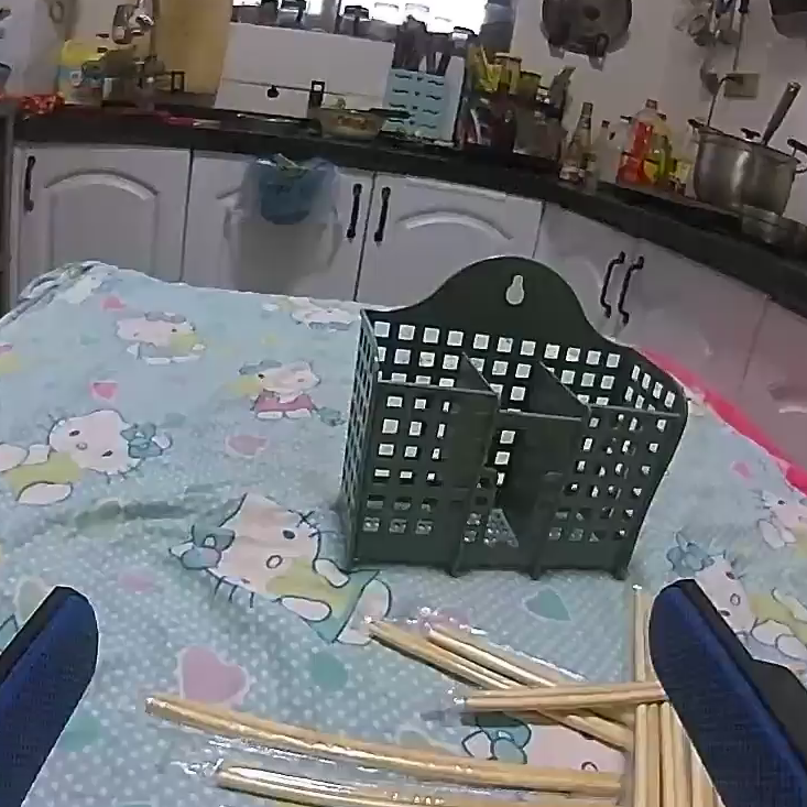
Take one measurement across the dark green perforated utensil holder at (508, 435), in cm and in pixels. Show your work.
Real size ≈ 17.4 cm
Edge pixels: (508, 567), (524, 259)
Apparent size = √((524 - 508)² + (567 - 259)²) = 308 px
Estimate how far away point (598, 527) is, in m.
0.37
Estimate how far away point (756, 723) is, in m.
0.07
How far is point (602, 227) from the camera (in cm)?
124.9
